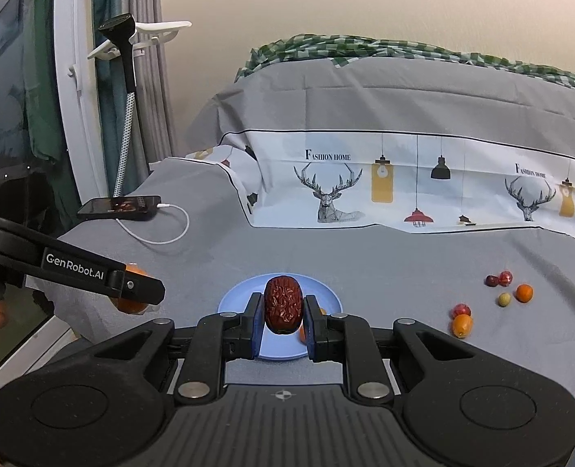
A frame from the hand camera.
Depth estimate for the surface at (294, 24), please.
Seen from the camera, the surface at (294, 24) lies at a depth of 0.845 metres.
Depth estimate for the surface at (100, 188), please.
Seen from the camera, the surface at (100, 188) lies at a depth of 1.067 metres.
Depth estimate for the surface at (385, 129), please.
Seen from the camera, the surface at (385, 129) lies at a depth of 0.750 metres.
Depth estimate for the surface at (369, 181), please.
Seen from the camera, the surface at (369, 181) lies at a depth of 0.805 metres.
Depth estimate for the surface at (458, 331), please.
Seen from the camera, the surface at (458, 331) lies at a depth of 0.400 metres.
